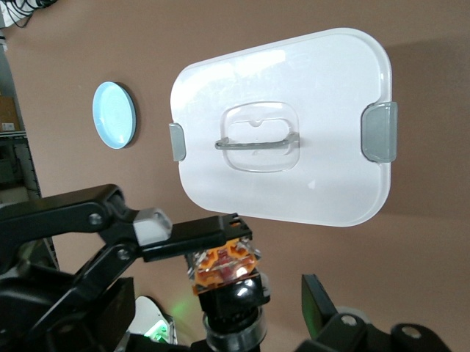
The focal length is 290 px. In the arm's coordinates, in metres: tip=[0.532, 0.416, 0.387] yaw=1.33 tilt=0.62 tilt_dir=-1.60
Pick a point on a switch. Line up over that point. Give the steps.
Switch: at (224, 265)
Where the gripper would land: (218, 280)
Gap right in the picture ~ 0.005 m
Gap up in the picture ~ 0.012 m
Picture right, in the arm's axes = (cos(yaw), sin(yaw)) = (cos(1.33), sin(1.33)) = (0.238, 0.971)
Picture up, in the arm's axes = (-sin(yaw), cos(yaw)) = (-0.971, 0.238)
Move = gap right * picture right + gap up * picture up = 0.005 * (0.238, 0.971) + 0.012 * (-0.971, 0.238) = (-0.010, 0.008) m
Goal = tip + move = (0.532, 0.416) + (-0.010, 0.008) = (0.522, 0.424) m
Distance to move = sqrt((-0.010)**2 + 0.008**2) = 0.013 m
Already lined up (within 0.02 m)? 0.013 < 0.02, so yes
